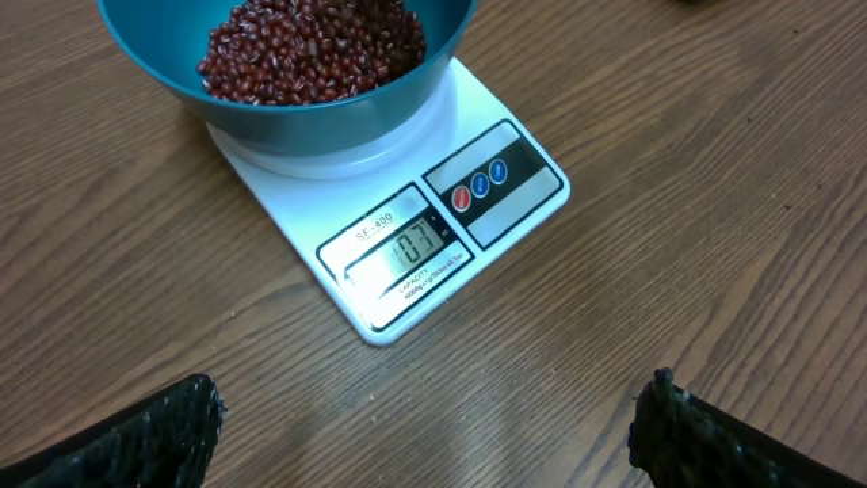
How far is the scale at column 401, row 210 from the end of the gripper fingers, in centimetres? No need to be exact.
My estimate: 16 centimeters.
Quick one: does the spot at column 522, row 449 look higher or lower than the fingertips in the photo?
In the photo, the spot at column 522, row 449 appears lower than the fingertips.
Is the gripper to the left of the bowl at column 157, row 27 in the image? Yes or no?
no
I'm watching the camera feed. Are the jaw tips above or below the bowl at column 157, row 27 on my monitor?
In the image, the jaw tips are below the bowl at column 157, row 27.
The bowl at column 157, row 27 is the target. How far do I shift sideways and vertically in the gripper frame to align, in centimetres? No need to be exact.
Move 13 centimeters to the left and 7 centimeters up.
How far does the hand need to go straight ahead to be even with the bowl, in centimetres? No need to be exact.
Something like 16 centimeters.
